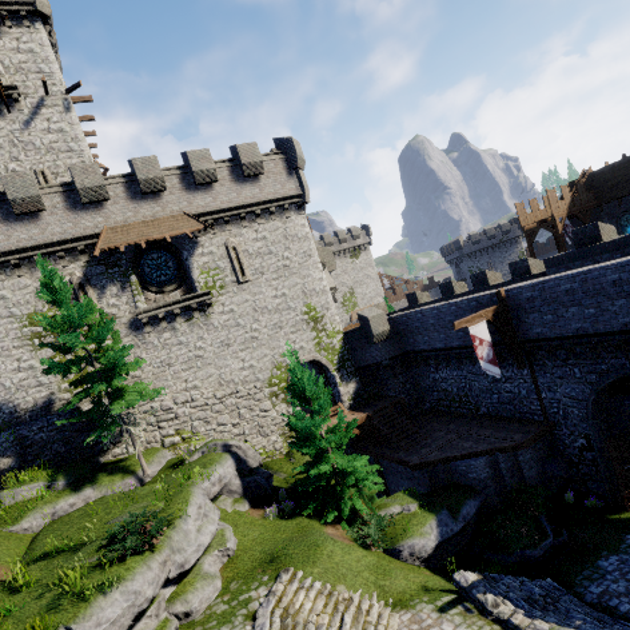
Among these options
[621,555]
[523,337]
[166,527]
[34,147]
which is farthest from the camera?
[34,147]

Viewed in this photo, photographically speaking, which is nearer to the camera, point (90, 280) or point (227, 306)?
point (90, 280)

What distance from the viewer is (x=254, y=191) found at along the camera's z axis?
2703 centimetres

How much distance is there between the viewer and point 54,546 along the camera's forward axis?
46.3 feet

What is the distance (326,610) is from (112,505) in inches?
372

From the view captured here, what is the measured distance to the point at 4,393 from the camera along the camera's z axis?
20.6 meters

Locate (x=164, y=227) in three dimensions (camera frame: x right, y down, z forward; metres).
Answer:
(-8.20, -4.66, 24.04)

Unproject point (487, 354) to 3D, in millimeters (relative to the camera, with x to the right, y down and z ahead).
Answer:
(7928, 1867, 19401)

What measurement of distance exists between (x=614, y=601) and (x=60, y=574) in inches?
700

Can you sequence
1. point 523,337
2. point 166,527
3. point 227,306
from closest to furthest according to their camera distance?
point 166,527, point 523,337, point 227,306

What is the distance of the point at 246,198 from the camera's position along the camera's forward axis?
26.7 m

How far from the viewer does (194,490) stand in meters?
15.9

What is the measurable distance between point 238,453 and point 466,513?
10826 mm

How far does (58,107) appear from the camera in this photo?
28.7 metres

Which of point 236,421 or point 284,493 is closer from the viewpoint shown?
point 284,493

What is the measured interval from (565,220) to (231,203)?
28.2m

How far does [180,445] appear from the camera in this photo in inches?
891

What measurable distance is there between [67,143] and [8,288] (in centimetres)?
1196

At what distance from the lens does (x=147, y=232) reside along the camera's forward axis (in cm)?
2353

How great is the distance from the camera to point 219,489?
17.5 meters

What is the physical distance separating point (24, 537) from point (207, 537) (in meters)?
7.75

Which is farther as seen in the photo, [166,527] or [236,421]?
[236,421]

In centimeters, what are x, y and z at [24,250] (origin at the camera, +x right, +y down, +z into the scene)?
(-1424, -307, 2159)
